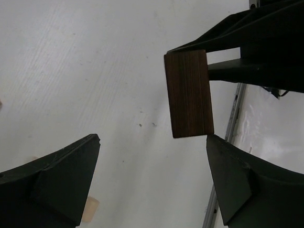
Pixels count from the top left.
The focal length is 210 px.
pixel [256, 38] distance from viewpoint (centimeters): 13
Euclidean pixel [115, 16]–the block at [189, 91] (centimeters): 29
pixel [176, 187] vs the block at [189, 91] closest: block at [189, 91]
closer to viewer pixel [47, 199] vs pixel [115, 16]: pixel [47, 199]
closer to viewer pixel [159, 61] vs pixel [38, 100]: pixel [38, 100]
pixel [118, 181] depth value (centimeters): 35
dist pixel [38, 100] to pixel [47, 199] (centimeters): 26
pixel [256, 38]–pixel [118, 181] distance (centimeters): 30
